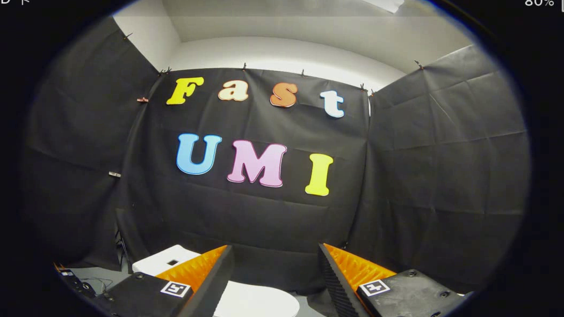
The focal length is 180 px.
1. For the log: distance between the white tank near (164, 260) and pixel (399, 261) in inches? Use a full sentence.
A straight line from the white tank near (164, 260) to pixel (399, 261) would be 44.7 inches long.
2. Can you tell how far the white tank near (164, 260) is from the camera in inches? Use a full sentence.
The range from the camera to the white tank near (164, 260) is 18.8 inches.
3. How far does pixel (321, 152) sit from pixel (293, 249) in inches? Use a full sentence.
The Euclidean distance from pixel (293, 249) to pixel (321, 152) measures 29.5 inches.
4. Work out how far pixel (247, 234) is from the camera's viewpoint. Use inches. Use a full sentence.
The distance from the camera to pixel (247, 234) is 37.4 inches.
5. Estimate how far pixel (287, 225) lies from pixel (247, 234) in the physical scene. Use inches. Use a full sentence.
From pixel (247, 234) to pixel (287, 225) it is 10.0 inches.
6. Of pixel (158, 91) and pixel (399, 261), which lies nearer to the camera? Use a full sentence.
Between pixel (158, 91) and pixel (399, 261), the one closer to the camera is pixel (399, 261).
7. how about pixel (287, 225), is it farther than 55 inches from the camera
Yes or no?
No.
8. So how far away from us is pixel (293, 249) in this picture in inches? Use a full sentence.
The estimated depth of pixel (293, 249) from the camera is 37.7 inches.
